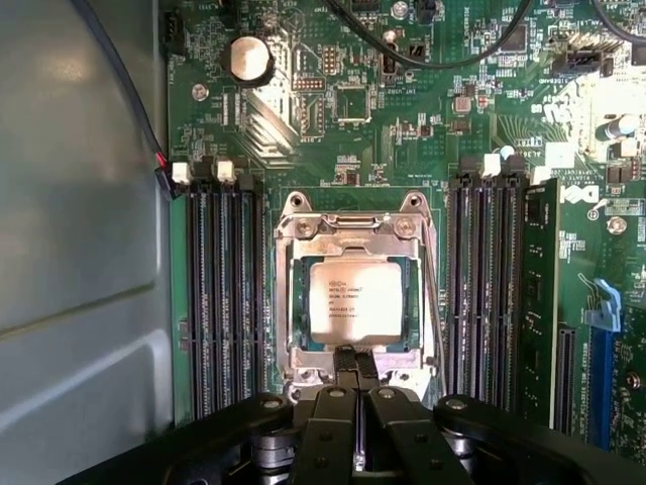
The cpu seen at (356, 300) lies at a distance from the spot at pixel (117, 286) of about 10cm.
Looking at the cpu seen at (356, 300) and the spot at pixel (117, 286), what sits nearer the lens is the spot at pixel (117, 286).
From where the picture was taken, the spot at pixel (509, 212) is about 18cm away.
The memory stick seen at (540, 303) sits 17cm from the camera.
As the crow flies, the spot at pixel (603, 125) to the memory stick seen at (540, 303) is 9cm.
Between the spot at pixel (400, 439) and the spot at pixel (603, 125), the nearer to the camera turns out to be the spot at pixel (400, 439).
